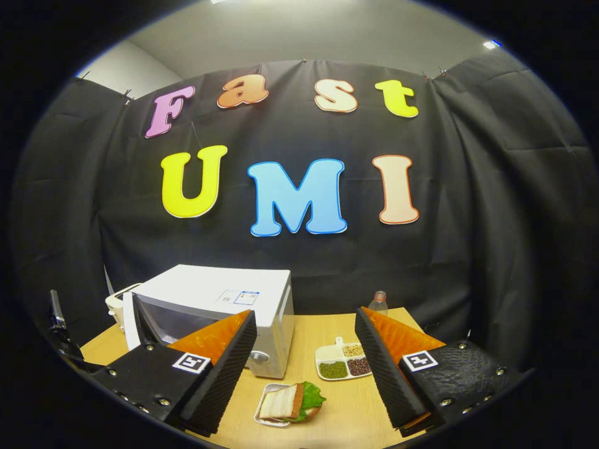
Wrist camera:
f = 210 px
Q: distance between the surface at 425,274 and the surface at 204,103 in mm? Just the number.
1255

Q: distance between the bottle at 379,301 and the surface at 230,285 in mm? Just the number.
384

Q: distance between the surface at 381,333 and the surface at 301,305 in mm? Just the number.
671

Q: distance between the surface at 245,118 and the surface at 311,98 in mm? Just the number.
288

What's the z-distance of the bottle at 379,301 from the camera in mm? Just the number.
453

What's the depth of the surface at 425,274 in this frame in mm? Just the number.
684

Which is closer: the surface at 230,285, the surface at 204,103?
surface at 230,285

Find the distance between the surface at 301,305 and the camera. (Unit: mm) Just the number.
707

